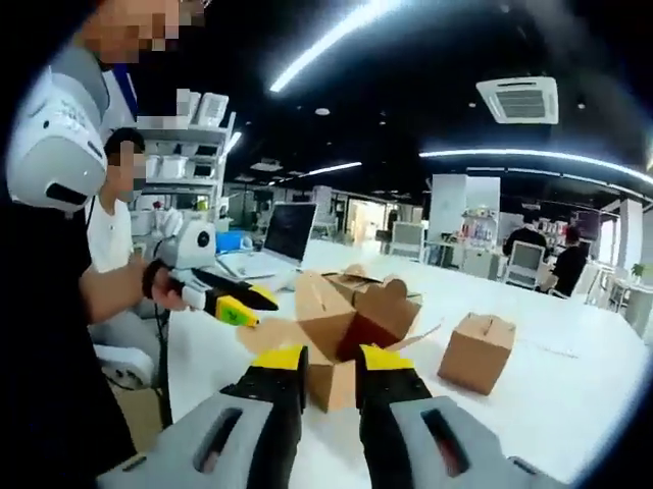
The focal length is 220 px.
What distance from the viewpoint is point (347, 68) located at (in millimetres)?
1863

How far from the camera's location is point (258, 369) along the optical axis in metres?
0.08

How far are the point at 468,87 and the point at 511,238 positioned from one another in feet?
6.15

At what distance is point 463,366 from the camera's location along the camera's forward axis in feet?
0.74

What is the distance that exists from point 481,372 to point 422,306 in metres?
0.35

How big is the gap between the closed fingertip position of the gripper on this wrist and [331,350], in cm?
20.8

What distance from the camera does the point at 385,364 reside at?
8.7 centimetres

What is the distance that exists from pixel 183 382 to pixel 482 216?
4.29 m

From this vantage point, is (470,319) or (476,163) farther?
(476,163)

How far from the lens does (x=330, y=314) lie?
11.51 inches

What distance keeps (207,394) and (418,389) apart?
0.828 feet

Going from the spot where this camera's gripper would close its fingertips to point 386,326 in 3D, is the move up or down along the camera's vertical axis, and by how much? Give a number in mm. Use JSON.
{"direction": "down", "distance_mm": 51}

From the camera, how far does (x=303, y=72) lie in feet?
6.57

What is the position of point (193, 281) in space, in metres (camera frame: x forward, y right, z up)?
(0.233, -0.177, -0.046)

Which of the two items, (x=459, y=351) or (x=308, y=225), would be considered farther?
(x=308, y=225)

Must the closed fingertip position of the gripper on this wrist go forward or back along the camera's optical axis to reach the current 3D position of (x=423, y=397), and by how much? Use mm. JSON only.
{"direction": "back", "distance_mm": 70}

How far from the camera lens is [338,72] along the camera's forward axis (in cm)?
196.5

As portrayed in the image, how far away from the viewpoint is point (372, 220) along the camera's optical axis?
210.17 inches

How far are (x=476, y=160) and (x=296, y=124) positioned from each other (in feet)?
12.58

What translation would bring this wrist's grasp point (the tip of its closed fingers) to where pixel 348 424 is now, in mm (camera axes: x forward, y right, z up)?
(49, 8, -143)

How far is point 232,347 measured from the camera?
29.4cm

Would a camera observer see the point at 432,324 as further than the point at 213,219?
No

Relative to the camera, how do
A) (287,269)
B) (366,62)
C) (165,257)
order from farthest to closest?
(366,62)
(287,269)
(165,257)

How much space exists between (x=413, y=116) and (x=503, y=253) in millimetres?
2340

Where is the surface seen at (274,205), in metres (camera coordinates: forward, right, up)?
(1.033, -0.280, 0.202)

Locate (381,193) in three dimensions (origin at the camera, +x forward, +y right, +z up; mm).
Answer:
(5259, 1265, 1343)

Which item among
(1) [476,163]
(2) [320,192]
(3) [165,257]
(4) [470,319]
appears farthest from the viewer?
(2) [320,192]
